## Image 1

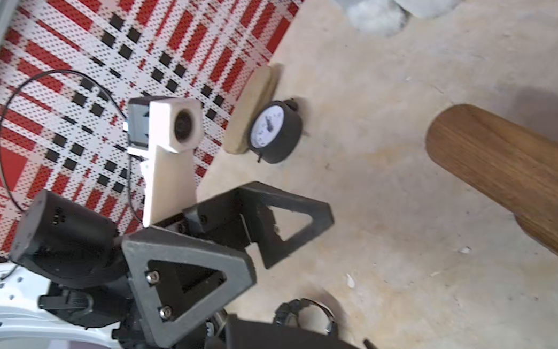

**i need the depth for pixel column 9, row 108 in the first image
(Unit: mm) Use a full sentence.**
Pixel column 9, row 108 in the first image sits 541 mm from the camera.

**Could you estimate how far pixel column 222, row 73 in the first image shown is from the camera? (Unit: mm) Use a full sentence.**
The camera is separated from pixel column 222, row 73 in the first image shown by 752 mm.

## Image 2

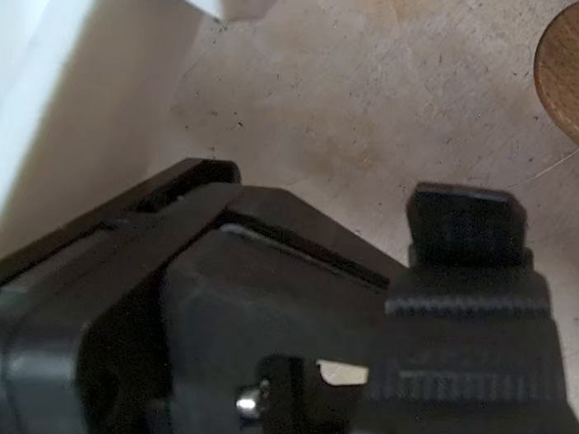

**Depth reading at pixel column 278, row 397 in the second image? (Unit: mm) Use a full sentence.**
The camera sees pixel column 278, row 397 in the second image at a depth of 114 mm.

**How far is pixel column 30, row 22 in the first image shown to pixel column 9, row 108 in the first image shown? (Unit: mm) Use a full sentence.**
Between pixel column 30, row 22 in the first image shown and pixel column 9, row 108 in the first image shown, the distance is 131 mm.

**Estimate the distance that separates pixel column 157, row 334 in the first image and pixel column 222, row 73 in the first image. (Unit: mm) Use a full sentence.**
The actual distance between pixel column 157, row 334 in the first image and pixel column 222, row 73 in the first image is close to 621 mm.

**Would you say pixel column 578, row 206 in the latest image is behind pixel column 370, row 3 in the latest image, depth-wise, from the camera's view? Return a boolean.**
false

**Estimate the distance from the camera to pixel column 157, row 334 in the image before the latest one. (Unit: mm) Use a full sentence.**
The depth of pixel column 157, row 334 in the image before the latest one is 198 mm.

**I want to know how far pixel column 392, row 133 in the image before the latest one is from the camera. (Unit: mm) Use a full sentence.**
The distance between the lens and pixel column 392, row 133 in the image before the latest one is 481 mm.

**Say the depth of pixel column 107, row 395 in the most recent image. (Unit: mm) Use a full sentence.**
Relative to the camera, pixel column 107, row 395 in the most recent image sits at a depth of 93 mm.

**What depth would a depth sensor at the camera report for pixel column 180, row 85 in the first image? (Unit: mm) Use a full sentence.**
Looking through the camera, pixel column 180, row 85 in the first image is about 707 mm away.

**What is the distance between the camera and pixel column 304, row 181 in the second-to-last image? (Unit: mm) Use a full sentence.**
In camera coordinates, pixel column 304, row 181 in the second-to-last image has a depth of 542 mm.

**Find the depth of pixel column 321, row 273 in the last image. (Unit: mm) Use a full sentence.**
The z-distance from the camera to pixel column 321, row 273 in the last image is 110 mm.

